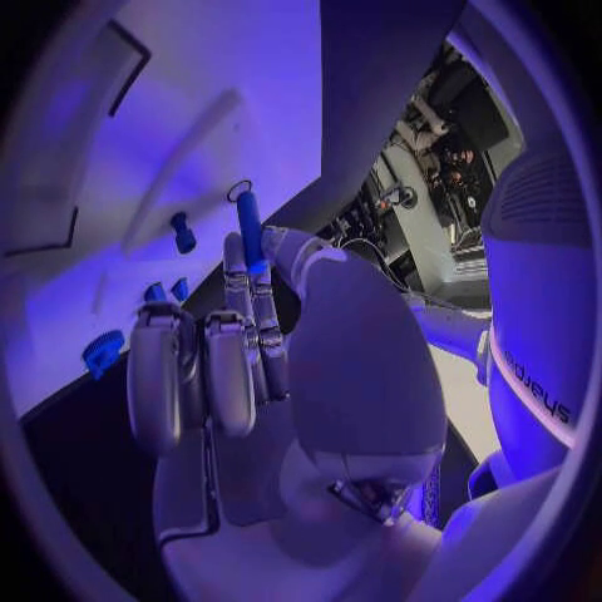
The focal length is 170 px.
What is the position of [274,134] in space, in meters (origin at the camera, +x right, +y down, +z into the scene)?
(-0.016, -0.092, 0.096)

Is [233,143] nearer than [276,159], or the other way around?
[233,143]

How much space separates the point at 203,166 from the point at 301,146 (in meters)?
0.088

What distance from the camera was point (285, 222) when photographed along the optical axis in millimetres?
284

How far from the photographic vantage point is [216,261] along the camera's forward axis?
0.713 ft

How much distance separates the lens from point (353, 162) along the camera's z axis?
23.1 cm

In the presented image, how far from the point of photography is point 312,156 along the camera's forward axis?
0.496ft

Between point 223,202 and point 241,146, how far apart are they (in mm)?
45

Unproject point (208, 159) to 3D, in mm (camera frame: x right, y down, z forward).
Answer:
(-51, -64, 77)

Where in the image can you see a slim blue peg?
(250,228)

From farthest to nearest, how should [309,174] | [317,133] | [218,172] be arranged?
[309,174] → [317,133] → [218,172]

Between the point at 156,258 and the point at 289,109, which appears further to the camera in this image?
the point at 156,258

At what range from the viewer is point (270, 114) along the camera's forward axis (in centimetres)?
7.9

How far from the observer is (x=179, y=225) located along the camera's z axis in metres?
0.092

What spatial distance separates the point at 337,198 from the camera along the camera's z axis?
37.4cm

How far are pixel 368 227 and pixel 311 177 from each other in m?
0.439

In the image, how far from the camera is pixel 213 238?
6.32 inches

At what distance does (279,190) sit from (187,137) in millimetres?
124

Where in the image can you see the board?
(190, 113)
